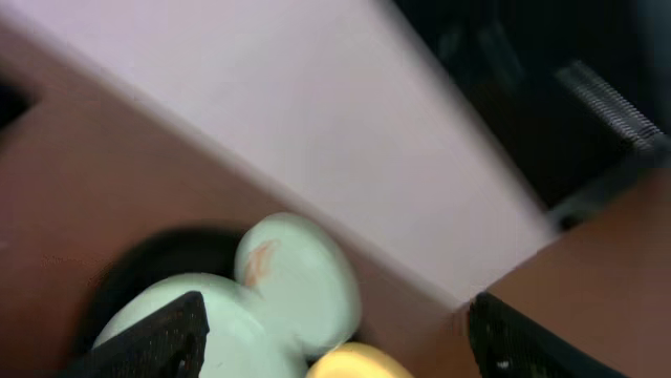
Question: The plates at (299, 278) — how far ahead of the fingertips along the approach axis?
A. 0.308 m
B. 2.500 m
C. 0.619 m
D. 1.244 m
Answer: A.

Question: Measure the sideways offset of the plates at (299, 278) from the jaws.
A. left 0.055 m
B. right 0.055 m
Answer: A.

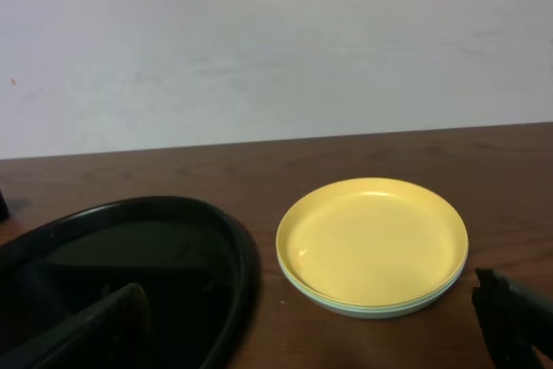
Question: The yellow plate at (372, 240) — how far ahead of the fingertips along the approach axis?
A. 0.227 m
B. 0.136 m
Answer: A.

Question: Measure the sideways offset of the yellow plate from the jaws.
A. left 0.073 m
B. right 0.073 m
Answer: B.

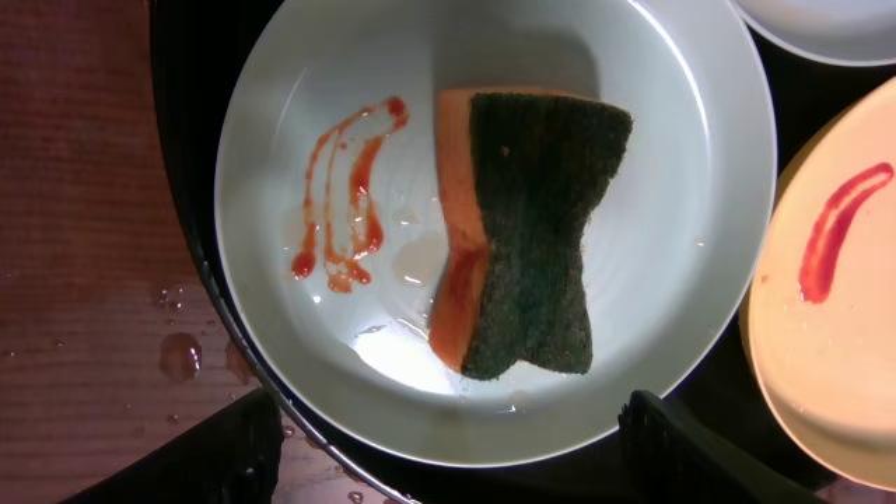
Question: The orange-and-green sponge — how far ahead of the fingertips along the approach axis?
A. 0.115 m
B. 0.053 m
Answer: B.

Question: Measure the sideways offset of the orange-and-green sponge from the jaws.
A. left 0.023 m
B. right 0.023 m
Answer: B.

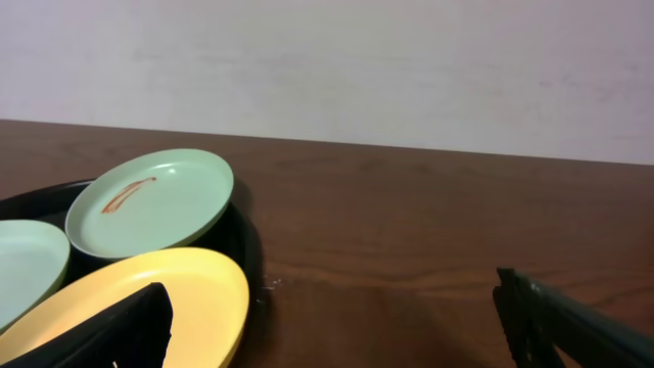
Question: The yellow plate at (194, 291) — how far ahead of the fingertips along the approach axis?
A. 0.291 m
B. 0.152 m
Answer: B.

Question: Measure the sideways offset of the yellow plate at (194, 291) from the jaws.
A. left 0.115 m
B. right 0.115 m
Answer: A.

